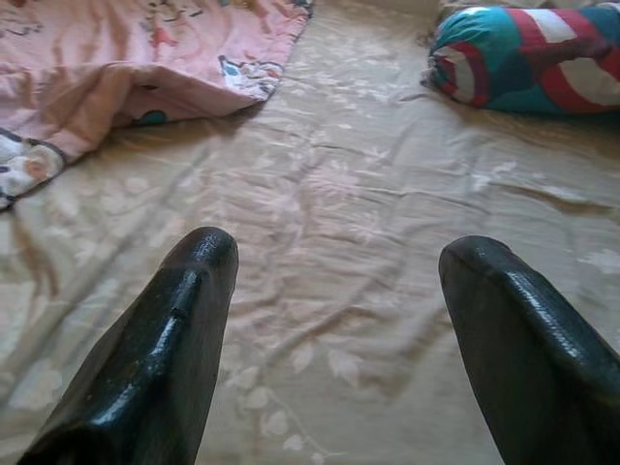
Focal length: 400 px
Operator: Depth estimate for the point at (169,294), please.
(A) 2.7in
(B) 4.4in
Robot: A
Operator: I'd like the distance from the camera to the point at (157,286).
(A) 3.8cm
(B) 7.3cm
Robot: B
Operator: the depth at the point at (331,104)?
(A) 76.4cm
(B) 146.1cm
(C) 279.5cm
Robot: A
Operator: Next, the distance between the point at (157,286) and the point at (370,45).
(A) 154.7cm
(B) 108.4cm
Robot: B
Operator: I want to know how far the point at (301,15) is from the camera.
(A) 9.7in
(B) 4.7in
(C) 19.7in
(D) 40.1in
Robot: D
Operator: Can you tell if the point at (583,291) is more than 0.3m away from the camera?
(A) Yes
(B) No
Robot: A
